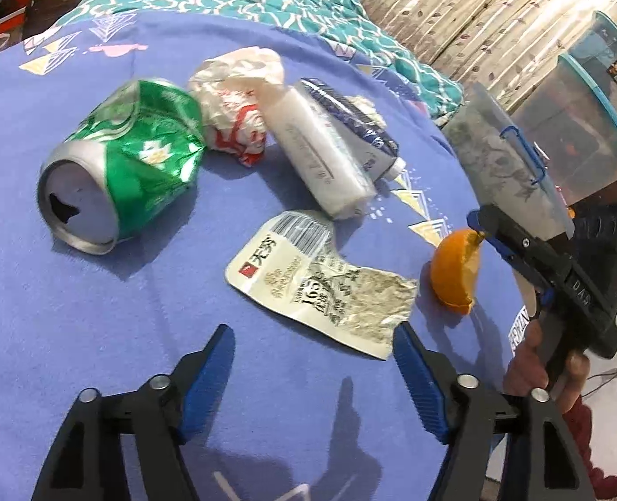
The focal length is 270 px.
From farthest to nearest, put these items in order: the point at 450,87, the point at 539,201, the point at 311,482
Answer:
the point at 450,87 > the point at 539,201 > the point at 311,482

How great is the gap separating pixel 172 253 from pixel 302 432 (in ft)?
0.407

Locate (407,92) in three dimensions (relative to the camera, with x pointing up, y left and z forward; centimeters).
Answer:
(37.2, -22.7, 52.5)

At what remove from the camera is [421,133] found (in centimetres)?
46.1

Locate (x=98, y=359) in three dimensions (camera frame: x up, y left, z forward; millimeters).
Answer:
(-51, 102, 93)

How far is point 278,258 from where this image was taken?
0.560ft

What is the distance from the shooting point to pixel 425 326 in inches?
8.46

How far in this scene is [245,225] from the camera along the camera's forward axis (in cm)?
17.3

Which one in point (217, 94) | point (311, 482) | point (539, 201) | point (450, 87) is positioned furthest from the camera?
point (450, 87)

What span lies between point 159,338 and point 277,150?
0.178m

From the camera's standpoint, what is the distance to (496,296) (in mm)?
324

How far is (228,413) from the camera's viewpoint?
0.114 meters

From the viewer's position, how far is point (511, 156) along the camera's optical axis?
0.501 m

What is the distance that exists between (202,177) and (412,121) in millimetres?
474

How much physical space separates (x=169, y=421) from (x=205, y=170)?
164mm

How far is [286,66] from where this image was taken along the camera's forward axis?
0.339 metres

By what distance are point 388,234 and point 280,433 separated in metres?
0.191

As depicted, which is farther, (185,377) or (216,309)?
(216,309)

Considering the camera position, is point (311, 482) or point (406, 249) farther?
point (406, 249)

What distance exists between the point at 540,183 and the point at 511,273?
0.904 feet

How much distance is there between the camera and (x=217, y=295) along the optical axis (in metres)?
0.142

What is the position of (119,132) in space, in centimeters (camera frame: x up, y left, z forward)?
(7.2, 11.3, 12.2)

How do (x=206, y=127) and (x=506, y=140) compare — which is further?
(x=506, y=140)
